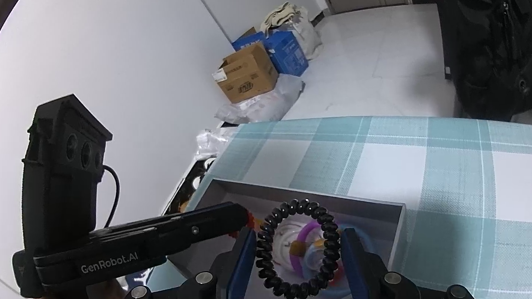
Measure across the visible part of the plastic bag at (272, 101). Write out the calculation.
True span ≈ 43.1 cm
Endpoints: (232, 123), (304, 84)
Span in the image = √((304 - 232)² + (123 - 84)²) = 82 px
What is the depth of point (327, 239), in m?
0.119
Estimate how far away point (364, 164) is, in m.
0.230
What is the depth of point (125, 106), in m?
0.743
